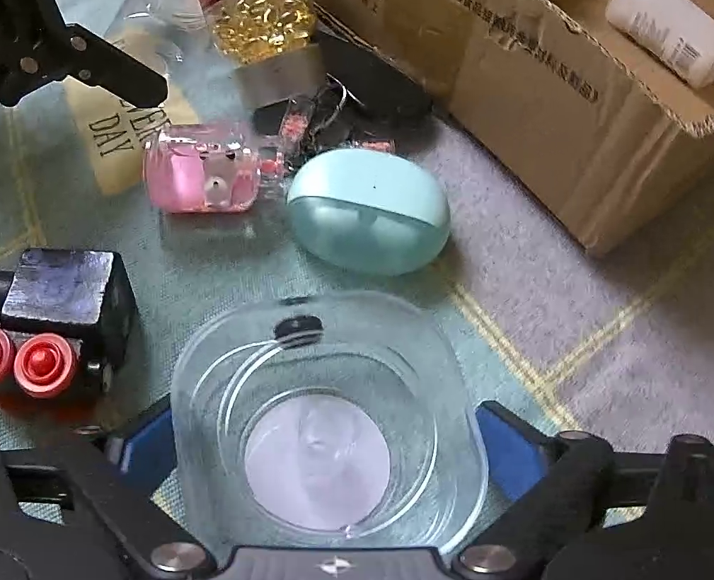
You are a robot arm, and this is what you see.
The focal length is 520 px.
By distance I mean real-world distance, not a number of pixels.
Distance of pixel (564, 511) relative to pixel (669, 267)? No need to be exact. Approximately 8 inches
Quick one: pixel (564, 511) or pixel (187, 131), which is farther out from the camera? Pixel (187, 131)
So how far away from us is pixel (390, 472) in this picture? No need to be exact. Approximately 6 inches
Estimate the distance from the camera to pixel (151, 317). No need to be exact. Approximately 7 inches
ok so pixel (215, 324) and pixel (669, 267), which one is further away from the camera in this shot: Pixel (669, 267)
